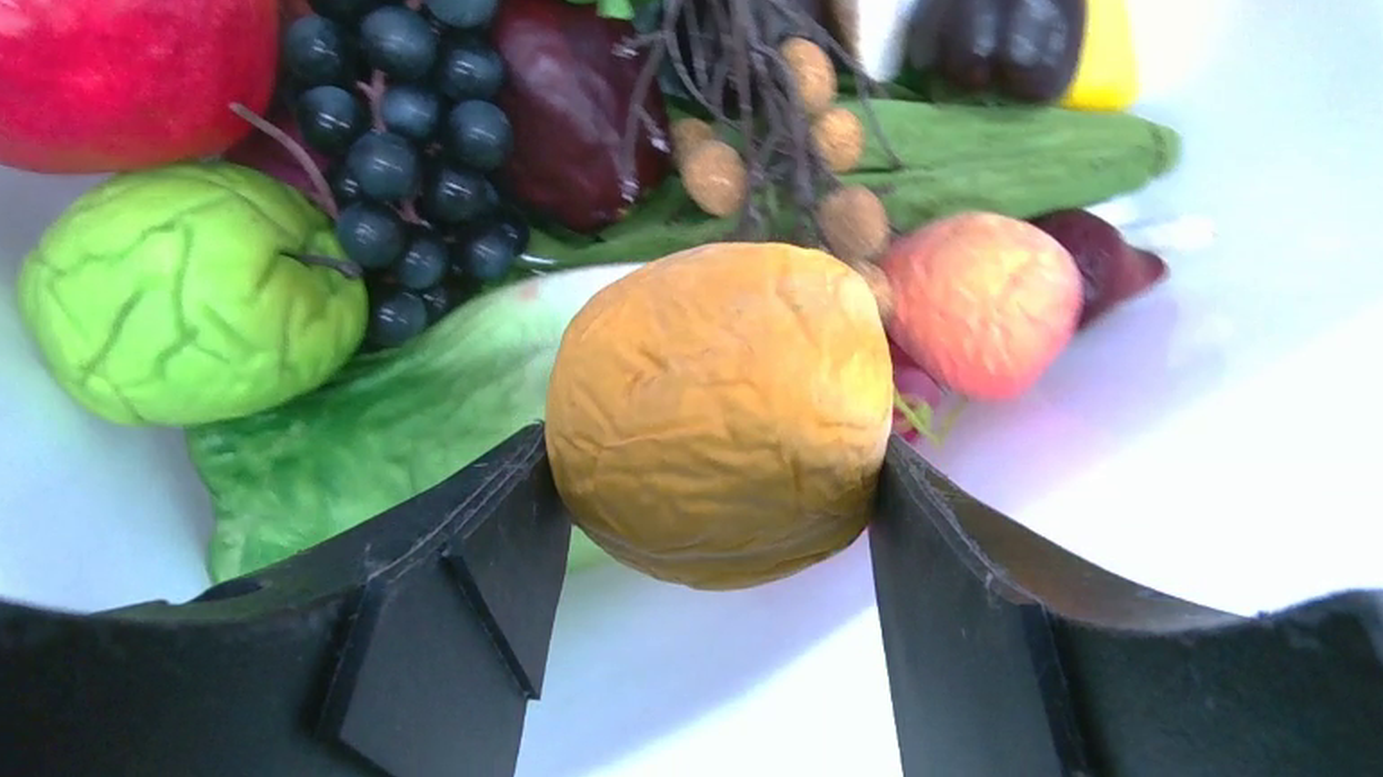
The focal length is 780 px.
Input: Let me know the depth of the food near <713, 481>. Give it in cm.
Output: 11.2 cm
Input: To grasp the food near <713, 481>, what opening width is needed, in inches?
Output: 2.1 in
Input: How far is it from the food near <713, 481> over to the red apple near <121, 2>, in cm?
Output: 14.8 cm
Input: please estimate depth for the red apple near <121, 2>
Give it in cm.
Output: 14.8 cm
